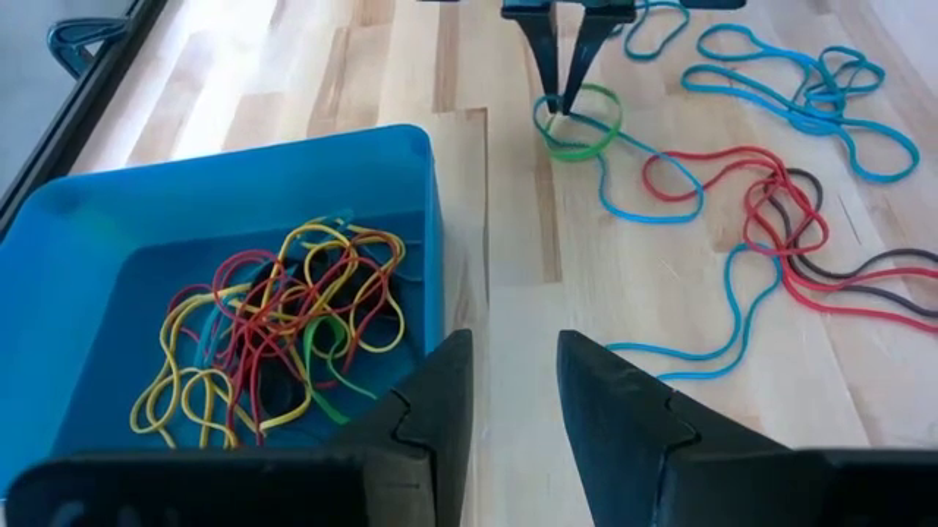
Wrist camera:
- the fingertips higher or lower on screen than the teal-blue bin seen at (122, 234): Lower.
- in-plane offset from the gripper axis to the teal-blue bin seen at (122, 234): 25.6 centimetres left, 3.5 centimetres down.
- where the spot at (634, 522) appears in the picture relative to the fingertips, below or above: Below.
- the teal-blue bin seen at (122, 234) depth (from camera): 32.9 centimetres.
